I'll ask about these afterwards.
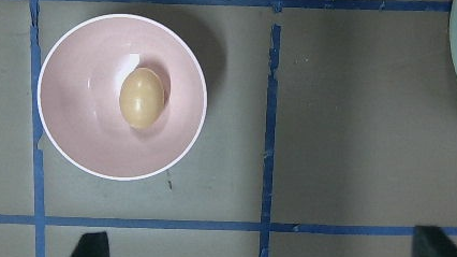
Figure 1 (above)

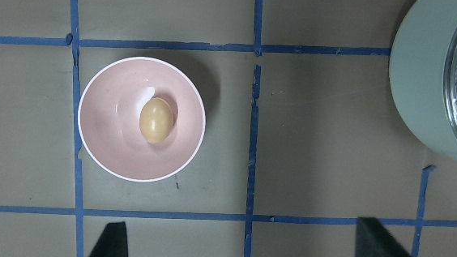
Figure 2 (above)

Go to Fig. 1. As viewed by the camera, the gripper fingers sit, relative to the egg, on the right.
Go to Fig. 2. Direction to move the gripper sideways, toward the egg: left.
